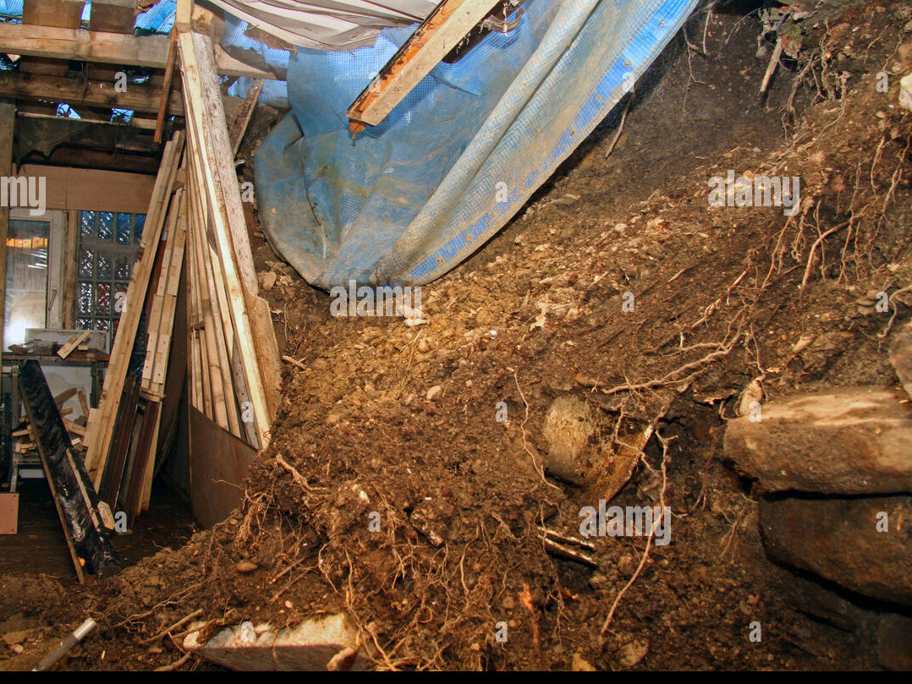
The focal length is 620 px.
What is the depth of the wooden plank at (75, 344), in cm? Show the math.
Edge pixels: (59, 357), (88, 330)
True span ≈ 34.0 cm
Apparent span = √((88 − 59)² + (357 − 330)²) = 40 px
Depth = focal length × true span ÷ apparent span = 620 × 34.0 ÷ 40 = 527.0 cm
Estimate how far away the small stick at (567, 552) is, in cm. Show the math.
Edge pixels: (543, 544), (598, 565)
True span ≈ 18.8 cm
Apparent span = √((598 − 543)² + (565 − 544)²) = 59 px
Depth = focal length × true span ÷ apparent span = 620 × 18.8 ÷ 59 = 197.6 cm
